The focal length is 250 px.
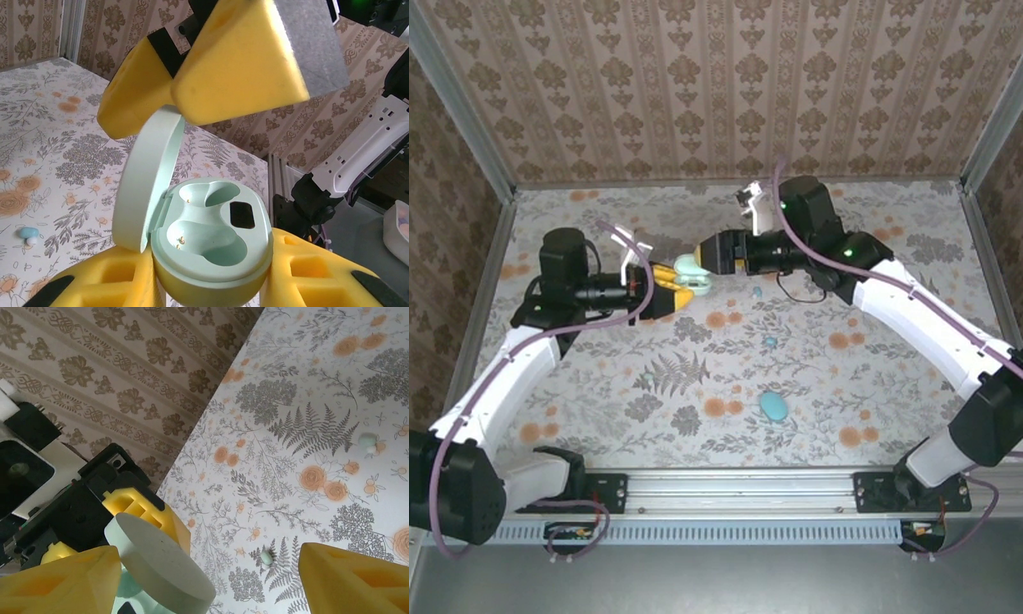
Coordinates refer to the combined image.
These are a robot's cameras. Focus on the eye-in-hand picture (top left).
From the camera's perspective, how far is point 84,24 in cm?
75.0

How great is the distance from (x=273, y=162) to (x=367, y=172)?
28.9 centimetres

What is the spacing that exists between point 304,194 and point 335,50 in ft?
1.515

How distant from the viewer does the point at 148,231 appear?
76mm

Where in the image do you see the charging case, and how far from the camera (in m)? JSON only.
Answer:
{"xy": [211, 249], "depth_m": 0.070}

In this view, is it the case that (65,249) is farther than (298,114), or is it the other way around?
(298,114)

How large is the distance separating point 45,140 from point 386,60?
818 millimetres

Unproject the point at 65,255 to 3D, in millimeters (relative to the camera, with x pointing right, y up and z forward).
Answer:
(-191, -137, 333)

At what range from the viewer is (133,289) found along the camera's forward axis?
0.063m

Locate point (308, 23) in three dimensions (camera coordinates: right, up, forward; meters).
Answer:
(0.032, 0.040, 0.076)

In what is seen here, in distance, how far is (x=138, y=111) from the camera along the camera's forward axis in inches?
5.63

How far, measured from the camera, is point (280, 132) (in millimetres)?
791

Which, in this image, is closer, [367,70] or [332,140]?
[367,70]

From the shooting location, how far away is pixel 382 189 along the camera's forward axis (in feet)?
3.351

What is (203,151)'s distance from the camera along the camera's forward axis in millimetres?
674

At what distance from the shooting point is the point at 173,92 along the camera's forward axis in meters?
0.074

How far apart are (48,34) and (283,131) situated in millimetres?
747

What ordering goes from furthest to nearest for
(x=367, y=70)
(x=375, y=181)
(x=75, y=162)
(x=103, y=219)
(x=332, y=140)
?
(x=375, y=181)
(x=332, y=140)
(x=367, y=70)
(x=75, y=162)
(x=103, y=219)
